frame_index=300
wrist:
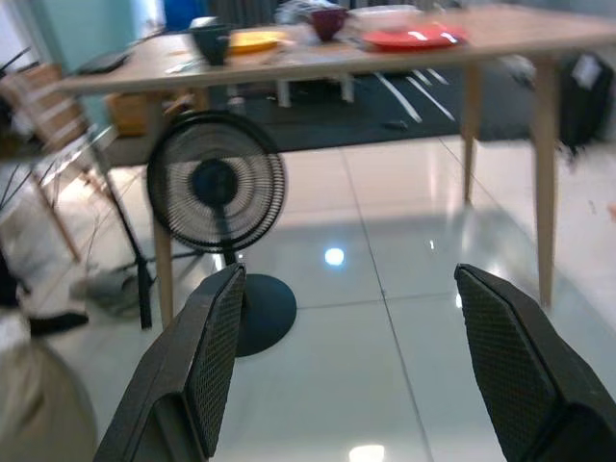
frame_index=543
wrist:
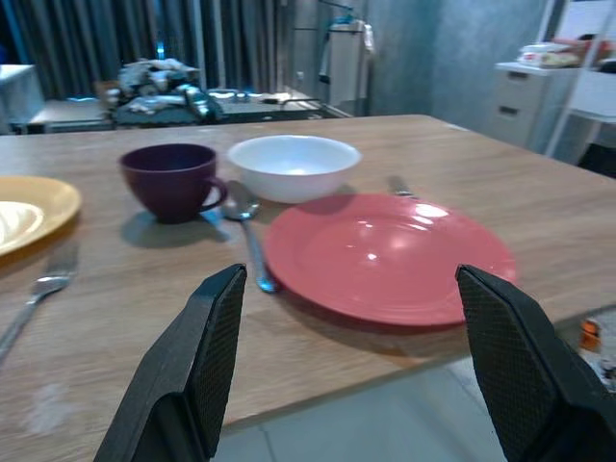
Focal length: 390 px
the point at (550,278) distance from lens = 33.6 centimeters
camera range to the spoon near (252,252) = 35.8 centimeters
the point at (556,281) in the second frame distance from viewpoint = 33.3 centimeters
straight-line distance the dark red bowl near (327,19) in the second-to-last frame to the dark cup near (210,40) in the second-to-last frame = 28.2 centimeters
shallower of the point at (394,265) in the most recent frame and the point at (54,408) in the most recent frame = The point at (54,408) in the most recent frame
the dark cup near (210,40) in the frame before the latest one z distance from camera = 71.9 centimeters
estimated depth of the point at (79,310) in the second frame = 28.2 centimeters
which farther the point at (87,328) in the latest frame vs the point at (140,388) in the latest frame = The point at (87,328) in the latest frame
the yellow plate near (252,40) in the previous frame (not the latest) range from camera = 83.8 centimeters
